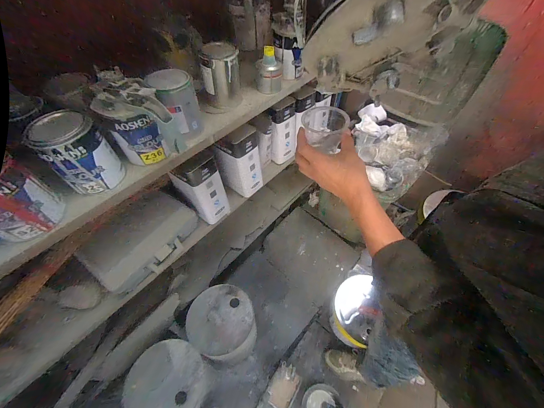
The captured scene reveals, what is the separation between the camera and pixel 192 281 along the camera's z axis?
110.5cm

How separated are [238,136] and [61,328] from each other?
2.373 feet

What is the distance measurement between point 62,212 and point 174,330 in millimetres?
706

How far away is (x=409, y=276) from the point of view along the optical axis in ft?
0.946

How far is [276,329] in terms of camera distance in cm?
122.9

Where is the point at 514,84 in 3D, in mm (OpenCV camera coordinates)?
(885, -438, 838)

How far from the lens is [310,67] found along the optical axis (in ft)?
1.015

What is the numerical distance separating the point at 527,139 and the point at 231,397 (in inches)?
63.76

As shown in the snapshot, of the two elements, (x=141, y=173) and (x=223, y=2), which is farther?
(x=223, y=2)

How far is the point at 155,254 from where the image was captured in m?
0.698

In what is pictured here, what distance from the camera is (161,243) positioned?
2.341ft

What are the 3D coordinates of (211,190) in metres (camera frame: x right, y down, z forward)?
(-0.197, -0.045, 0.743)

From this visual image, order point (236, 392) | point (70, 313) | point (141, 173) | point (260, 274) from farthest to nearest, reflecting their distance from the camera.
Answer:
point (260, 274) > point (236, 392) > point (70, 313) > point (141, 173)

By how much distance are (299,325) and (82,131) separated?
125.7 cm

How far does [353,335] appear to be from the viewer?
865 millimetres

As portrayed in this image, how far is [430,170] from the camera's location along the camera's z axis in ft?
3.923

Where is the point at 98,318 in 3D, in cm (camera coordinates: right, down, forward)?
(-51.3, 33.9, 67.8)

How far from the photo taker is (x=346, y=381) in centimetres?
107.4

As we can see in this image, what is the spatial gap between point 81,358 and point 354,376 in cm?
108.8

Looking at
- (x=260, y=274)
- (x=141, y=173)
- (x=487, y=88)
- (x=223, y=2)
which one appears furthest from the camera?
(x=260, y=274)

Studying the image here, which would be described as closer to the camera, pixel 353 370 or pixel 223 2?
pixel 223 2

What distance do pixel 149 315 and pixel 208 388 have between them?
1.223 feet
